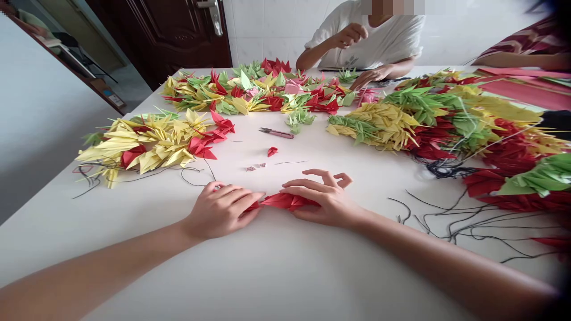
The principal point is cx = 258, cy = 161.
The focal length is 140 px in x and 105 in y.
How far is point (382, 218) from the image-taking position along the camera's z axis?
0.704 ft

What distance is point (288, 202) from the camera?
0.237 m

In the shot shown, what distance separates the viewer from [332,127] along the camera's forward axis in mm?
388

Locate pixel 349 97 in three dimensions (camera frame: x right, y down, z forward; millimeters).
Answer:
(321, -300, 497)

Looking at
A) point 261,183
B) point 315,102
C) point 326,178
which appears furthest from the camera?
point 315,102

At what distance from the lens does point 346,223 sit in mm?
214

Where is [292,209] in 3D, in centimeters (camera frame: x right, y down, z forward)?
(5.5, 10.5, 23.1)

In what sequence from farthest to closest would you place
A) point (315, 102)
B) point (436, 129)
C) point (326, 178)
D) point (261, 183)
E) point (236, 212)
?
point (315, 102) > point (436, 129) > point (261, 183) > point (326, 178) > point (236, 212)

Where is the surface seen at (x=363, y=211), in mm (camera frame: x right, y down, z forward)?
(161, 103, 218)

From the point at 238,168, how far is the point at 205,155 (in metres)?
0.099

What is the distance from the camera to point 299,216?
0.231 meters

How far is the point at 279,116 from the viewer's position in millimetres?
460

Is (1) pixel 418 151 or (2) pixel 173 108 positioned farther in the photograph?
(2) pixel 173 108

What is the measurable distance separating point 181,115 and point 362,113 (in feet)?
1.781

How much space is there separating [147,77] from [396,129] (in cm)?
215.1

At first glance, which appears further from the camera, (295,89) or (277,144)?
(295,89)

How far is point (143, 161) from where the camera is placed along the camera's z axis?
0.307 metres

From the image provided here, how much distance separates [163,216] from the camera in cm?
24.2

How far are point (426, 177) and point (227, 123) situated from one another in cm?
50.7

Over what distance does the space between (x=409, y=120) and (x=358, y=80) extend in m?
0.362

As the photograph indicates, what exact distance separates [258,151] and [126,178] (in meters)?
0.303

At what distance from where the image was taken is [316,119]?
449 mm
